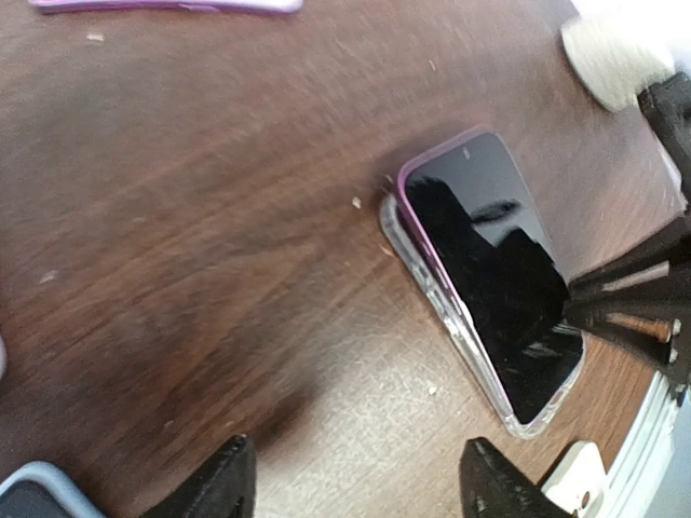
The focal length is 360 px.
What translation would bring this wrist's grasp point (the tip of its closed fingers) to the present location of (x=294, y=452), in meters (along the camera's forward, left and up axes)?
(0.036, 0.025, -0.019)

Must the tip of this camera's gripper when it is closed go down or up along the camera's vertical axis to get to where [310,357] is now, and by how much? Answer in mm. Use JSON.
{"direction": "up", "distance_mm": 19}

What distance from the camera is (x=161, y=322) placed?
0.118 metres

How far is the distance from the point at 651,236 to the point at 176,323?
21.9 cm

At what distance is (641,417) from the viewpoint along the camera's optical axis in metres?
0.241

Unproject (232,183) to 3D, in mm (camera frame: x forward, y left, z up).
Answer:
(136, 48, 34)

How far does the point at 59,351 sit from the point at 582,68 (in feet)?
1.389

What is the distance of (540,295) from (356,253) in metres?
0.102

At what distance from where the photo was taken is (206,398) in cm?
12.0

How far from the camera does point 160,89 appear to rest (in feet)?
0.418

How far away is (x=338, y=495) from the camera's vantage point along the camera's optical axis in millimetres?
132

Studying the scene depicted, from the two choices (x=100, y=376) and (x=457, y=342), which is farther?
(x=457, y=342)

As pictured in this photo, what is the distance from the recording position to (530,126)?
0.219 meters

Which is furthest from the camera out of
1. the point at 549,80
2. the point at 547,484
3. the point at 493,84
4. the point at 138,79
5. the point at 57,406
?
the point at 549,80

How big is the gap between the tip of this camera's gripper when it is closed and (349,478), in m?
0.055

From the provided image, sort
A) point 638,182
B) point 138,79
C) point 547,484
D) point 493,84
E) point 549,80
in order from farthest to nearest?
point 638,182 > point 549,80 > point 493,84 > point 547,484 > point 138,79

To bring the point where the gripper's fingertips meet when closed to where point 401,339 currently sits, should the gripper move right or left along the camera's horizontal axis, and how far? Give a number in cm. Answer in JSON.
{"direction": "right", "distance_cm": 1.9}

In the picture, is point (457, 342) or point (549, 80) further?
point (549, 80)

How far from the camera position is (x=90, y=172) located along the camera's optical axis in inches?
4.43

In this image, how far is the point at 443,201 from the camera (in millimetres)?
152

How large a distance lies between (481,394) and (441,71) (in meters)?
0.183

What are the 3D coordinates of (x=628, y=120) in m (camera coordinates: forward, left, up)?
(0.314, -0.317, 0.173)

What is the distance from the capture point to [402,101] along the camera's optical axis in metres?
0.175

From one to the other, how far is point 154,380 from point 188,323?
2.5cm

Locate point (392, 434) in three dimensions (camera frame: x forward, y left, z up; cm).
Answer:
(14.6, -1.6, -7.1)

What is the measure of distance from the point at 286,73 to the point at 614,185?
0.286 metres
